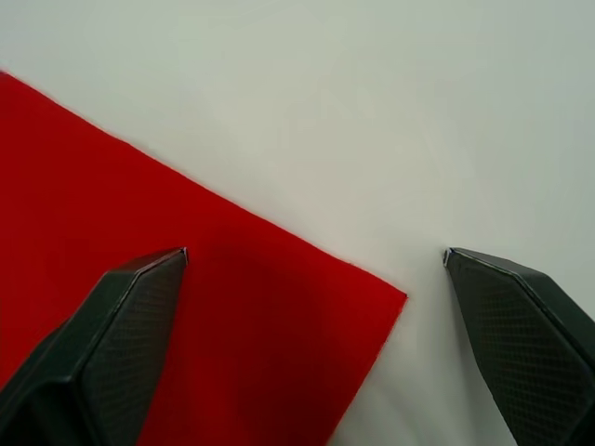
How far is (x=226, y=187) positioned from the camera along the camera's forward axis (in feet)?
0.368

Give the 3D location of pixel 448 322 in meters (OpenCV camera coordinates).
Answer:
(0.040, 0.027, 0.096)

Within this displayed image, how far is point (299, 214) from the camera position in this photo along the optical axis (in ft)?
0.350

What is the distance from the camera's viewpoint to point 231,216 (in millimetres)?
105

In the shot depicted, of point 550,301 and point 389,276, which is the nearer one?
point 550,301

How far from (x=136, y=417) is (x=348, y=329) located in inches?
1.97

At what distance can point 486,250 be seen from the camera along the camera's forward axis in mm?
99

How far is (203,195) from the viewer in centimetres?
11.0

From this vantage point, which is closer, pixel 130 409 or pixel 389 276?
pixel 130 409

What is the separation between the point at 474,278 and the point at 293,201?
52mm

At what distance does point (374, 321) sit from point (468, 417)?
34mm

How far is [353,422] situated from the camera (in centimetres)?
9.2

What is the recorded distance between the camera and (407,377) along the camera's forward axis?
9.5cm

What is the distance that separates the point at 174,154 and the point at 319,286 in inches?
2.47

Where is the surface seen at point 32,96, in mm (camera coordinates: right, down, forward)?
(-94, -44, 128)

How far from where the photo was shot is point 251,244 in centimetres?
10.0

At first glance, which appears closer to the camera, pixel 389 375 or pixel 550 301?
pixel 550 301

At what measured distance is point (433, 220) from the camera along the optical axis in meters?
0.102

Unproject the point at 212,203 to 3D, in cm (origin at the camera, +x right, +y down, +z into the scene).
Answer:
(-2.5, -0.5, 10.8)

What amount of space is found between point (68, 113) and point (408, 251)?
121mm

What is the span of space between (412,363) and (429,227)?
0.037 meters
